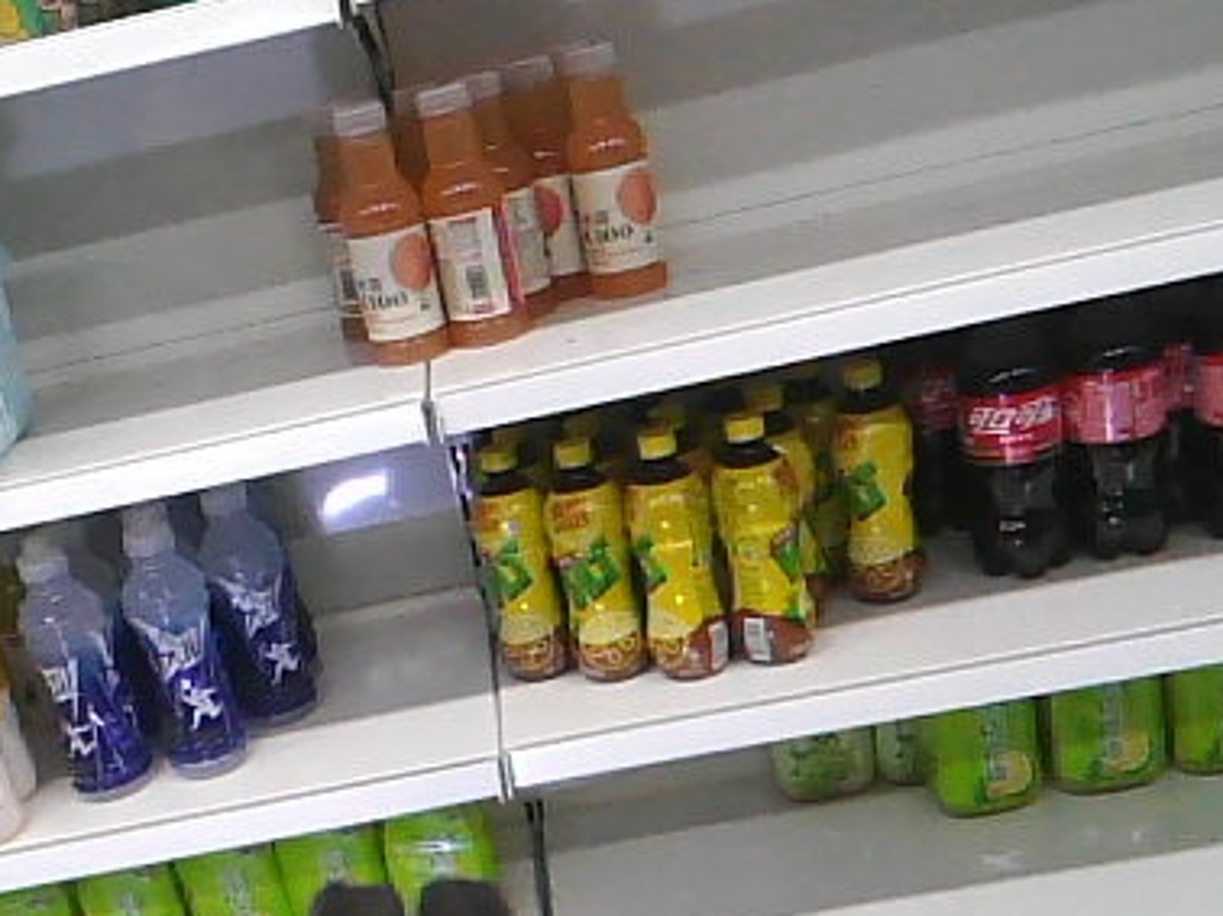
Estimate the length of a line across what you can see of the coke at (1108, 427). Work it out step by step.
True span ~ 7.3 cm
Opposite edges: (1066, 427), (1163, 427)
Apparent span = 1163 - 1066 = 97 px
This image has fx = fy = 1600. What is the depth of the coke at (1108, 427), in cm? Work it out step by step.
Distance from the camera = focal length * true span / apparent span = 1600 * 7.3 / 97 = 120.4 cm
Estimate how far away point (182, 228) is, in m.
1.461
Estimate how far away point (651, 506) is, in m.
1.252
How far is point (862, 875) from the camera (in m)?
1.432
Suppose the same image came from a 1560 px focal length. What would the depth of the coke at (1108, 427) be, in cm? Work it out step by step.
Distance from the camera = focal length * true span / apparent span = 1560 * 7.3 / 97 = 117.4 cm
